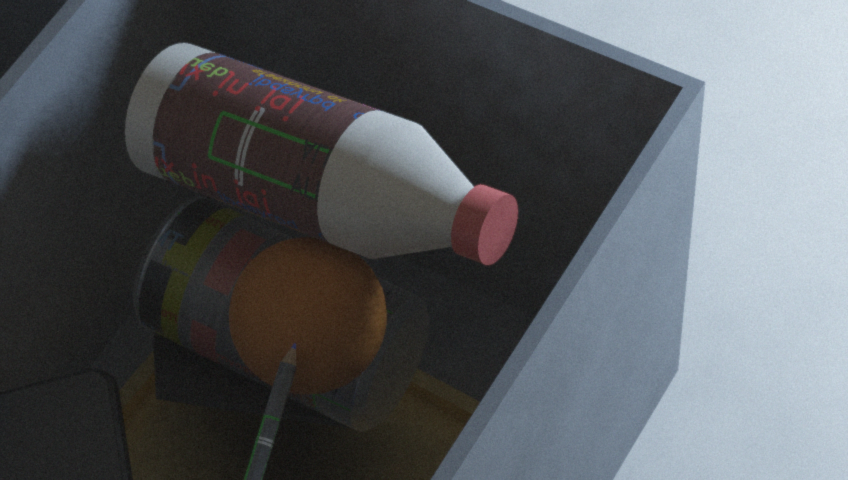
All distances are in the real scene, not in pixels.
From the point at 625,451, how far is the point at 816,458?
9.1 centimetres

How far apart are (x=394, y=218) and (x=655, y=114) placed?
0.13m

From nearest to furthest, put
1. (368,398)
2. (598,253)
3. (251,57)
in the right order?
(598,253), (368,398), (251,57)

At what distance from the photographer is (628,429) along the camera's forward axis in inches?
44.05

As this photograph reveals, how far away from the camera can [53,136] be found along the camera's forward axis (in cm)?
104.9

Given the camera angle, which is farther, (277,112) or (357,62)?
(357,62)

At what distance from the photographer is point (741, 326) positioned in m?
1.18

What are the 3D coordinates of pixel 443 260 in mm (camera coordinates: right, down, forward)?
(10, 10, 1190)

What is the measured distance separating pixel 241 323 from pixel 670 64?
0.38 m

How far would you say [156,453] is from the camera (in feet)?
3.75

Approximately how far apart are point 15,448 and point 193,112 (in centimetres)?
15.8

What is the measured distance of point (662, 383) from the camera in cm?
114.6

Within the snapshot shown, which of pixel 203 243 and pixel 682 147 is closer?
pixel 682 147

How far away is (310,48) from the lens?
1.11m

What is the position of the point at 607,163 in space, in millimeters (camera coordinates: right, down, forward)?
(81, -34, 1055)

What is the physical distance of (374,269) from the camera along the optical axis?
3.951 ft

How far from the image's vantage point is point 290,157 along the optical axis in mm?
981
